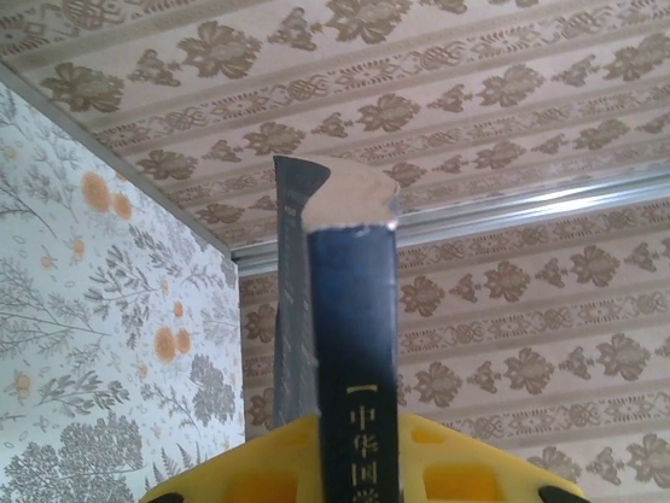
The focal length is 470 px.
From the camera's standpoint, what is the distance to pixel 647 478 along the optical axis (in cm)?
60.4

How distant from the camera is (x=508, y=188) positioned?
28.78 inches

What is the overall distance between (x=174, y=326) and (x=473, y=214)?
0.49 meters

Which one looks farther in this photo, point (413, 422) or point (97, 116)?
point (97, 116)

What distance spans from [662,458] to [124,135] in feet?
2.59

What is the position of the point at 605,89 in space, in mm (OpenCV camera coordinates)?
(312, -187, 533)

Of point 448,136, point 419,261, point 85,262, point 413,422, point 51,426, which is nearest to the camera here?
point 413,422

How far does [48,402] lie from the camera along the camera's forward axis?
363mm

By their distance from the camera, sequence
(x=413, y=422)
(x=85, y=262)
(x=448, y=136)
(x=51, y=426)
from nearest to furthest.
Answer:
(x=413, y=422) < (x=51, y=426) < (x=85, y=262) < (x=448, y=136)

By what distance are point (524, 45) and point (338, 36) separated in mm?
185

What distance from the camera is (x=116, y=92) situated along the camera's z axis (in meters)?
0.46

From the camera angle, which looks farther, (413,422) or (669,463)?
(669,463)

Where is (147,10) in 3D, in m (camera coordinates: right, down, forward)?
(-0.148, -0.191, 0.380)

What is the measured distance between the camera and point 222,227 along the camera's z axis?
748 mm

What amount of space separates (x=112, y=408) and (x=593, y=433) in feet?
2.01

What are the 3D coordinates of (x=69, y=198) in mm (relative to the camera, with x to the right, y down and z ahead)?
(-240, -48, 431)

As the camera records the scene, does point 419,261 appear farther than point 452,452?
Yes

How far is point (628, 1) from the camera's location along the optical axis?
420mm

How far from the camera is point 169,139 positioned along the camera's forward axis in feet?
1.74

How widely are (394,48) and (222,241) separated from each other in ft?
1.47

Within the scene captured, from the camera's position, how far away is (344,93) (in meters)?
0.49

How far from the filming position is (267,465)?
0.232ft

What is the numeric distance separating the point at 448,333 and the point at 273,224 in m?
0.33
